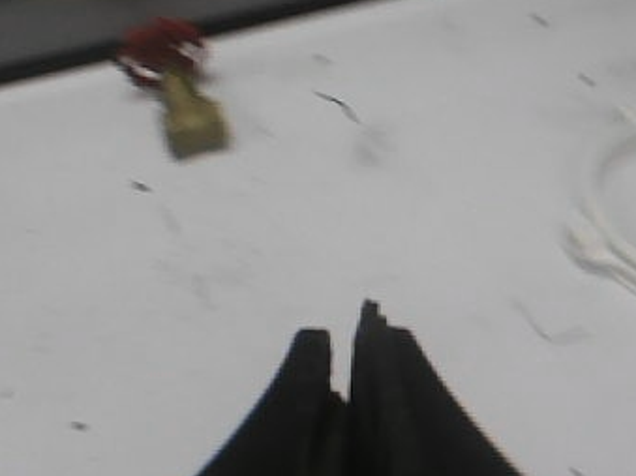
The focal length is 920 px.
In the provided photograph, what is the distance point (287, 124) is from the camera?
0.523m

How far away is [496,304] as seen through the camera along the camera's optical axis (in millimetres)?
430

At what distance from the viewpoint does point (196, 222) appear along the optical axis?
0.474 m

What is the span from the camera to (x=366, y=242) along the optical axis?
1.508ft

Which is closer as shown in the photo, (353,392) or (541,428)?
(353,392)

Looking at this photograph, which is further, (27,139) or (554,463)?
(27,139)

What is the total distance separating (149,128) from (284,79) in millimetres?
86

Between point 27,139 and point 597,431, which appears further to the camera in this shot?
point 27,139

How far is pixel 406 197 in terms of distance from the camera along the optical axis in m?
0.481

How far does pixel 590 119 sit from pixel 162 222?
24.7 centimetres

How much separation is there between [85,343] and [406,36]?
282mm

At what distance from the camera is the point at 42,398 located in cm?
40.6

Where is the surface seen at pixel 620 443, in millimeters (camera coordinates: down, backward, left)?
(84, -379, -124)

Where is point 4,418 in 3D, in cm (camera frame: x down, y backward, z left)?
(7.5, -40.0, 13.1)

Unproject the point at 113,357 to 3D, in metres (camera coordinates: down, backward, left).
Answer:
(0.053, -0.419, 0.091)

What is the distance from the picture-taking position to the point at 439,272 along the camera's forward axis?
0.444m

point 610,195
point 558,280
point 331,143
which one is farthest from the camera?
point 331,143

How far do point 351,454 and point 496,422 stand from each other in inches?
11.32

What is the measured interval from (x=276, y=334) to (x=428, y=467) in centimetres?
34.2

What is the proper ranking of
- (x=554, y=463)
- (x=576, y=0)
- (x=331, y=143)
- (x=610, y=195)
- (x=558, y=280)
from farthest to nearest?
(x=576, y=0) → (x=331, y=143) → (x=610, y=195) → (x=558, y=280) → (x=554, y=463)

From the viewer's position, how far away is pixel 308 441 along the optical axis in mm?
90

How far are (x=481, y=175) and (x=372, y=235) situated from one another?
7.3 cm

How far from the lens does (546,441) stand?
0.381 m
